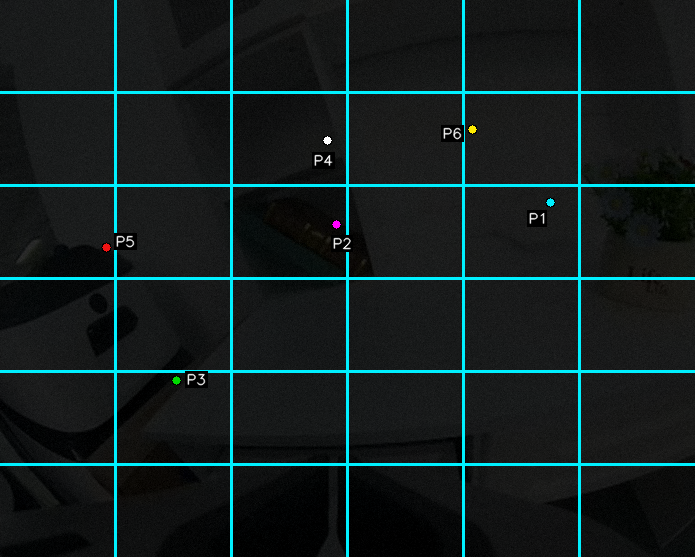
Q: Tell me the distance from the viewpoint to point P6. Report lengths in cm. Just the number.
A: 62.4
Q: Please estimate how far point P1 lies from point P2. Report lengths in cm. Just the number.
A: 55.6
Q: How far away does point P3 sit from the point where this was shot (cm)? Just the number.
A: 53.6
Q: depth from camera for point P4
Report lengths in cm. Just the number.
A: 68.5
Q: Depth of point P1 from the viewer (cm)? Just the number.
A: 63.2
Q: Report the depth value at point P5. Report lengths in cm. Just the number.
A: 91.9
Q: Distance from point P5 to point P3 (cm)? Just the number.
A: 80.2
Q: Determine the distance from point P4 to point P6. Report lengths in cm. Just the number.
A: 35.7
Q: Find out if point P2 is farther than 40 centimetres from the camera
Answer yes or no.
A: Yes.
